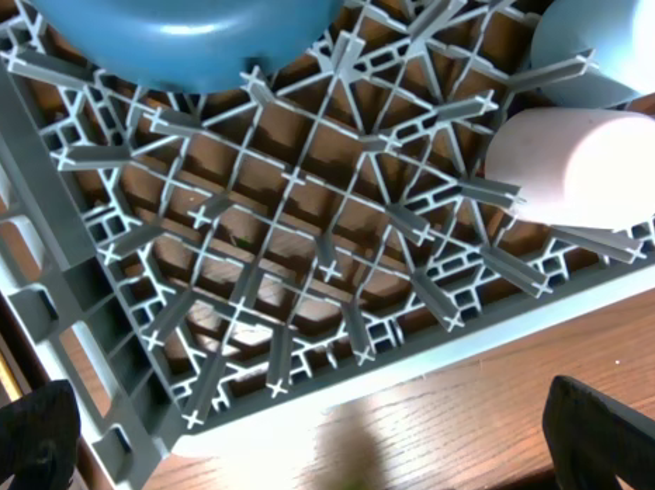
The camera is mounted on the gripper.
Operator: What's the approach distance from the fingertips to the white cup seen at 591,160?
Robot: 5.8 in.
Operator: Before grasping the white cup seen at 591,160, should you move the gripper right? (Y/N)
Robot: Y.
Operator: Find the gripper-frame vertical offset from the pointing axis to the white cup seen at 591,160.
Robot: Up 0.8 in.
